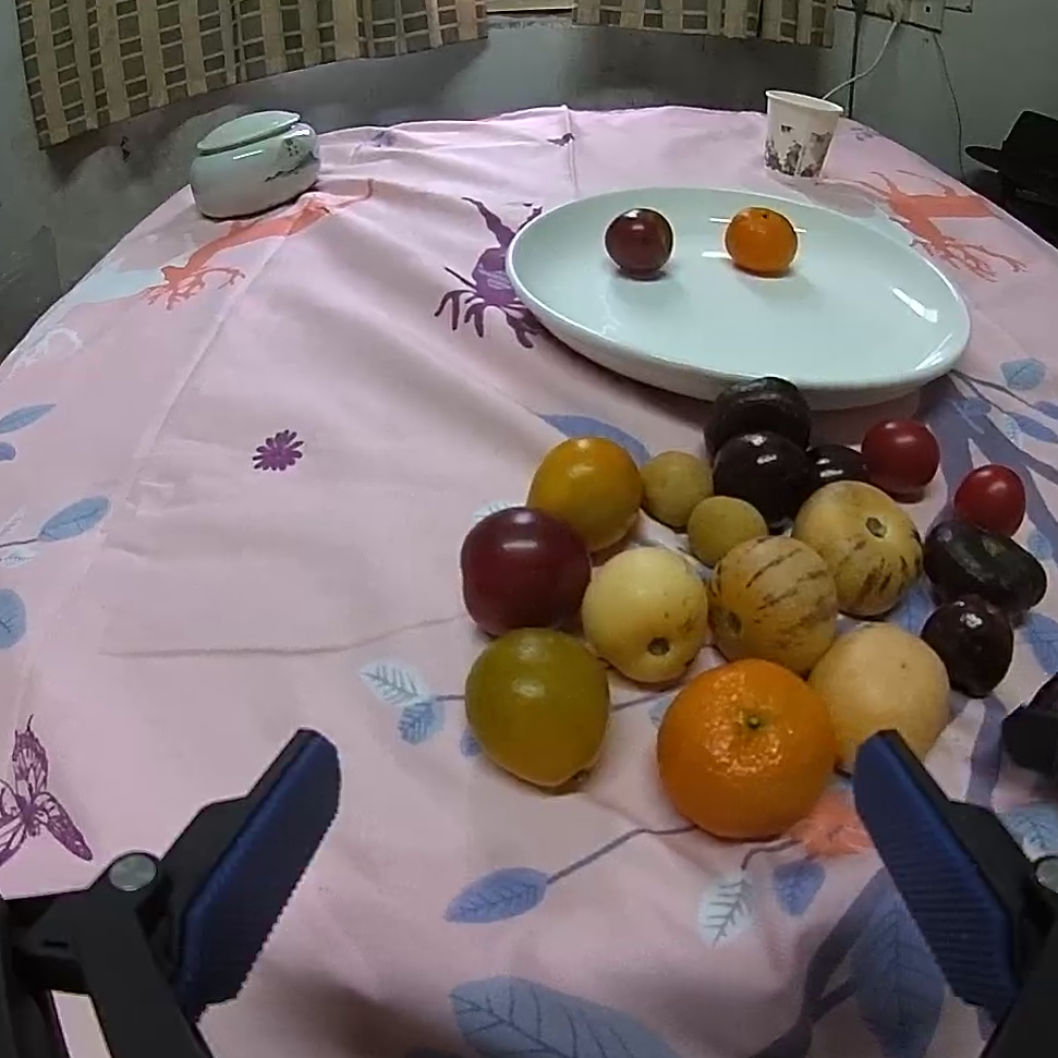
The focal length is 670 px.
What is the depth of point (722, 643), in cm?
19.5
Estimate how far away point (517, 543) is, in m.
0.194
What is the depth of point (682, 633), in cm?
18.5
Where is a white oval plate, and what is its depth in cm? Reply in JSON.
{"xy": [813, 336], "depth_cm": 33.4}
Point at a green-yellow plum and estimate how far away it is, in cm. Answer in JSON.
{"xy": [537, 706], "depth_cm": 16.2}
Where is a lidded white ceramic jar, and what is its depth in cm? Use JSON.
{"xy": [254, 161], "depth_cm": 48.9}
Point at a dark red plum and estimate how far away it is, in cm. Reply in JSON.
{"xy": [639, 241], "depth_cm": 35.2}
